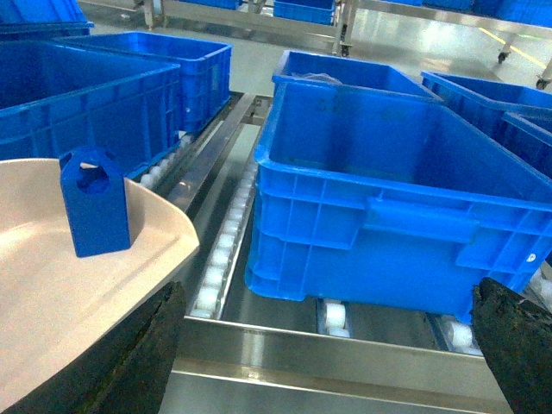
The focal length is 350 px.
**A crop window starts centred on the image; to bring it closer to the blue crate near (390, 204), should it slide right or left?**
right

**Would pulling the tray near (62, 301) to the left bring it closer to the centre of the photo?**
no

